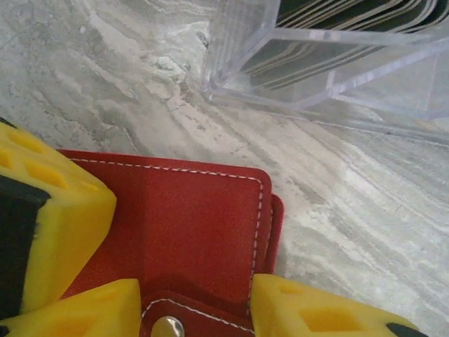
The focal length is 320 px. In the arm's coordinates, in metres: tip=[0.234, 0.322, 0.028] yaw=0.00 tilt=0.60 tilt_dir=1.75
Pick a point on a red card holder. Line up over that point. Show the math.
Red card holder: pixel (196, 227)
Spot straight below the gripper: (197, 290)
Offset right in the image: about 0.000 m
Offset up in the image: about 0.019 m
Image right, in the arm's axes = (cos(yaw), sin(yaw)) = (cos(0.00), sin(0.00)) = (1.000, 0.000)
Image up, in the arm's axes = (-sin(yaw), cos(yaw)) = (0.000, 1.000)
Move = offset right * image right + offset up * image up = 0.000 * (1.000, 0.000) + 0.019 * (0.000, 1.000) = (0.000, 0.019) m
New position = tip + move = (0.234, 0.322) + (0.000, 0.019) = (0.234, 0.341) m
Length of the move = sqrt(0.000^2 + 0.019^2) = 0.019 m
Already lined up (within 0.02 m)? 0.019 < 0.02, so yes
